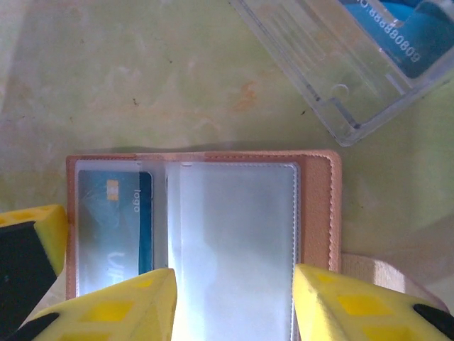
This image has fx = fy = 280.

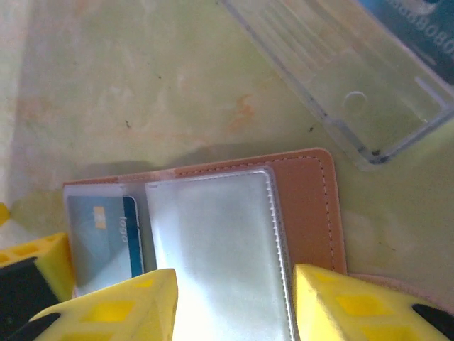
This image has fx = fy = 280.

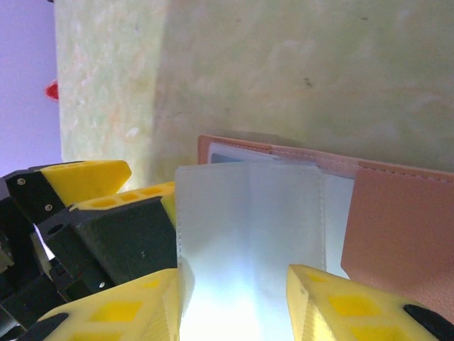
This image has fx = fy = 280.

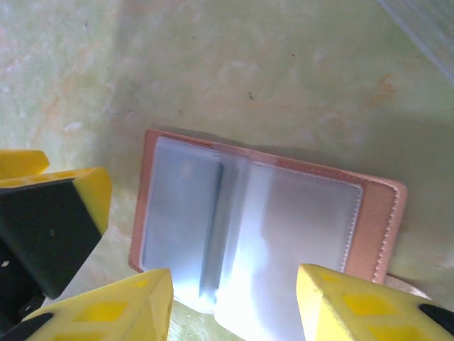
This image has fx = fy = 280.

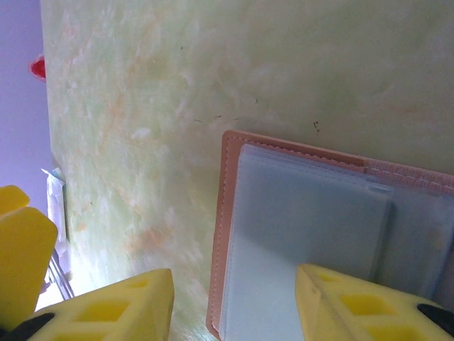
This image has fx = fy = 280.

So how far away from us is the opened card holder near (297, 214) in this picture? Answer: About 3.9 in.
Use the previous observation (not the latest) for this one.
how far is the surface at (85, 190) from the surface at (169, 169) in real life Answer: About 2.2 in.
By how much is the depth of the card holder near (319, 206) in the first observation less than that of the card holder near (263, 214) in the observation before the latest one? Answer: 1.7 in.
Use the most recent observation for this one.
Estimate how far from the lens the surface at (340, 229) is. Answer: About 3.5 in.
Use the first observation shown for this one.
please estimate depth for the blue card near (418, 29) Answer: About 3.8 in.
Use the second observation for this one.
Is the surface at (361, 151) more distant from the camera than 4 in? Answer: No.
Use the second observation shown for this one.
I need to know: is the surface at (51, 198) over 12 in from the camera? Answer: No.
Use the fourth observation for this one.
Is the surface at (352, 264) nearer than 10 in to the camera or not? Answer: Yes.
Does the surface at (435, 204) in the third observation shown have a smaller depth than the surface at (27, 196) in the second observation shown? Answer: Yes.
